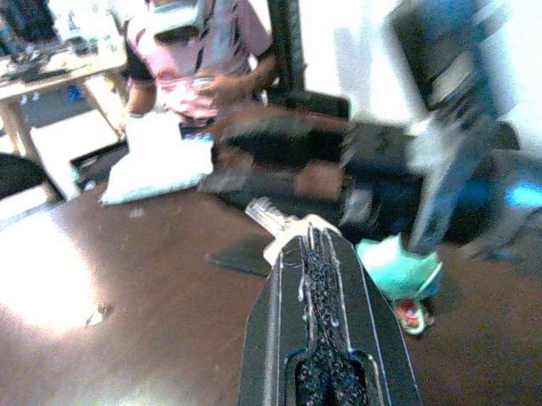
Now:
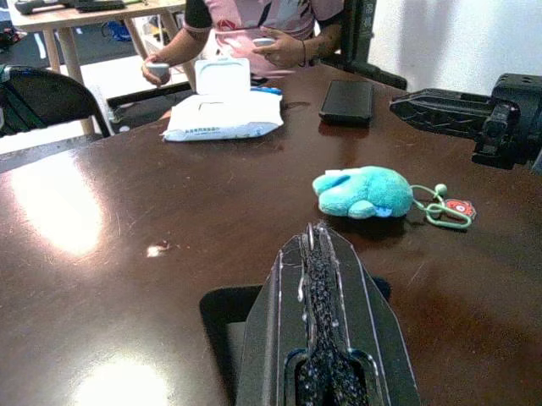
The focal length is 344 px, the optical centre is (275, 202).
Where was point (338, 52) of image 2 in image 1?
[276, 82]
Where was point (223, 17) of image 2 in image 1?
[161, 68]
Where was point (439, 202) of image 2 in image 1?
hidden
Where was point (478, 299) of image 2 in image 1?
hidden
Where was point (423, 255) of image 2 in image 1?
hidden
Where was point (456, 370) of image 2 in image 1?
hidden
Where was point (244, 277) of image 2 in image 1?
[176, 329]
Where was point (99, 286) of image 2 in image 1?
[36, 365]
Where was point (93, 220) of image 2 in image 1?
[33, 297]
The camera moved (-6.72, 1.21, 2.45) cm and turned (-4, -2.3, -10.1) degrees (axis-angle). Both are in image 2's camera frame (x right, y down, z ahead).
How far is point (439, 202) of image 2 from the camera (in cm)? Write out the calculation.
Match in image 1: hidden, so can't triangulate
Depth by eye ≈ 36.4 cm
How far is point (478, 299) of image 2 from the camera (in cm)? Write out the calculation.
Match in image 1: hidden, so can't triangulate
Depth by eye ≈ 27.2 cm
